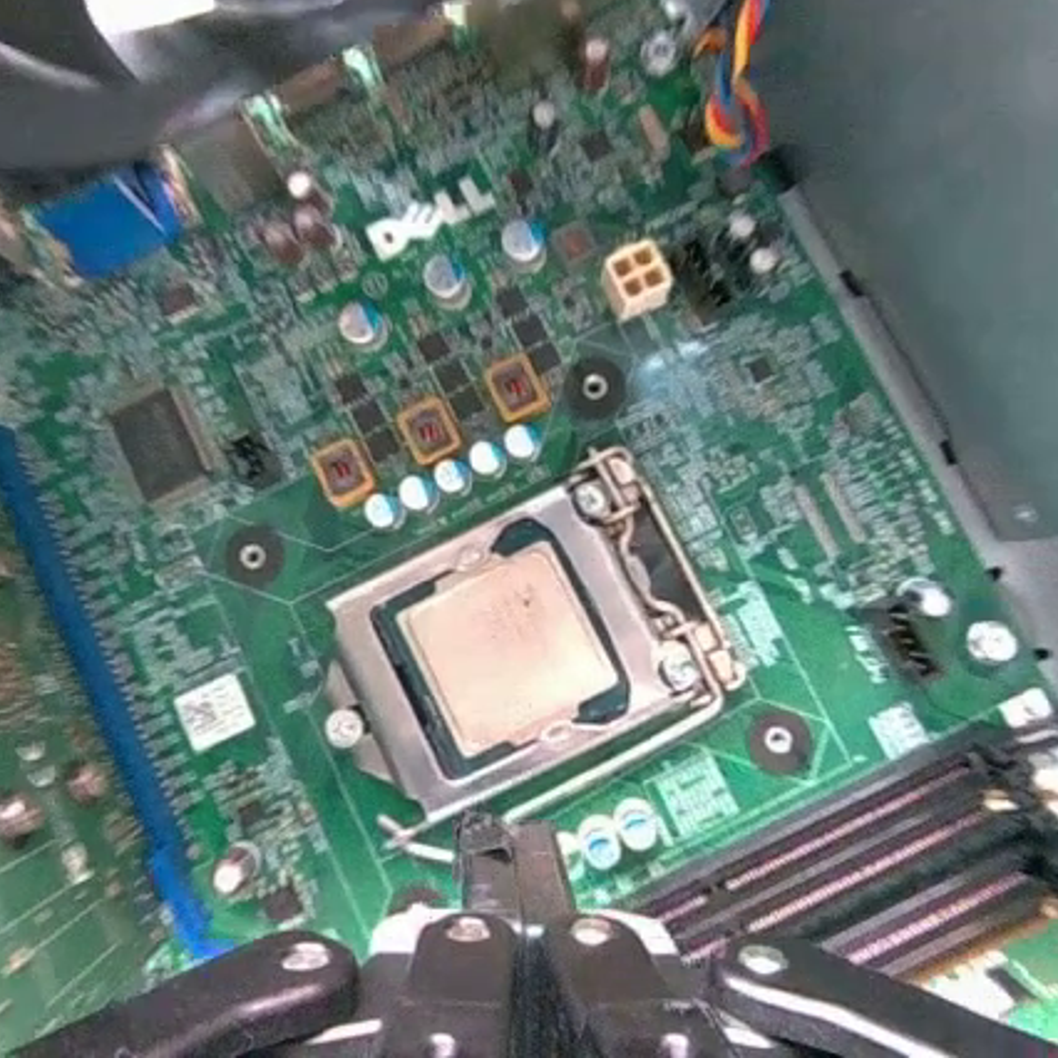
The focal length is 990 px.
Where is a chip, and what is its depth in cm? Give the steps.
Location: (157, 430)
Edges: (138, 400), (183, 489)
Size in the image = √((183 - 138)² + (489 - 400)²) = 100 px
Physical size ≈ 2.0 cm
Depth = focal length × physical size / size in the image = 990 × 2.0 / 100 = 19.8 cm
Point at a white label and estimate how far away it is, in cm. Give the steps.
Location: (212, 711)
Edges: (185, 725), (244, 700)
Size in the image = √((244 - 185)² + (725 - 700)²) = 64 px
Physical size ≈ 1.3 cm
Depth = focal length × physical size / size in the image = 990 × 1.3 / 64 = 20.1 cm
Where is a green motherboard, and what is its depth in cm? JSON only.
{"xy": [239, 411], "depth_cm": 20.0}
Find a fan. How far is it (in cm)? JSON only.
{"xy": [73, 16], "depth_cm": 13.1}
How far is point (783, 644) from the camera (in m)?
0.186
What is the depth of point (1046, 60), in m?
0.124
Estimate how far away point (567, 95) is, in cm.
20.3
